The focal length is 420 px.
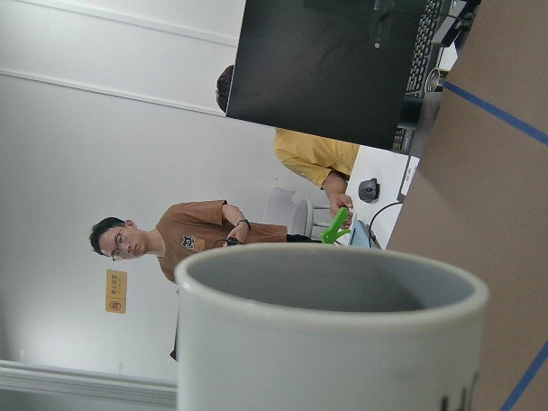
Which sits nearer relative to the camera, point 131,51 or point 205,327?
point 205,327

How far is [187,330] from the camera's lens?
0.11 m

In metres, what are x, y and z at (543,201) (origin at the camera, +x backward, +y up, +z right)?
(-0.432, 0.004, 0.280)

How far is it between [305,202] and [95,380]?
1.75 meters

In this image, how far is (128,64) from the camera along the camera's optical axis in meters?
2.48

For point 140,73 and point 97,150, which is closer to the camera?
point 140,73

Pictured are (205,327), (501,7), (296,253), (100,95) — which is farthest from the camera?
(100,95)

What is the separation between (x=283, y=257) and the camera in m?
0.16

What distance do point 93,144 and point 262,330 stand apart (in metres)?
2.86

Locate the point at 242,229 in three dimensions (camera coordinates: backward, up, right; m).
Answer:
(-2.018, -0.116, -0.151)

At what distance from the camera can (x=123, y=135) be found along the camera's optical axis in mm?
2660

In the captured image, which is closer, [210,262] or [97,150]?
[210,262]

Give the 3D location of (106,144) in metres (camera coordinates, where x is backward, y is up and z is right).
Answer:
(-2.679, 0.390, -1.072)

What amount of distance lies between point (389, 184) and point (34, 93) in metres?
2.33

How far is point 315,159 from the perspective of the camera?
5.702 ft

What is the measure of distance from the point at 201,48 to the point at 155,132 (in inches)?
23.54

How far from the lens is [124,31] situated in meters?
2.40

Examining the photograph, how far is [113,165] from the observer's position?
2739mm

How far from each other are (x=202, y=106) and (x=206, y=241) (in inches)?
37.84

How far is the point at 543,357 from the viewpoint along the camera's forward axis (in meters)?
0.40

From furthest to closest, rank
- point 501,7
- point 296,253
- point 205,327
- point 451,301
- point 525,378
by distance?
1. point 501,7
2. point 525,378
3. point 296,253
4. point 451,301
5. point 205,327

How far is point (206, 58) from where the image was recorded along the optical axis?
248.3 cm

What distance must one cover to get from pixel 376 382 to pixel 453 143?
607 mm
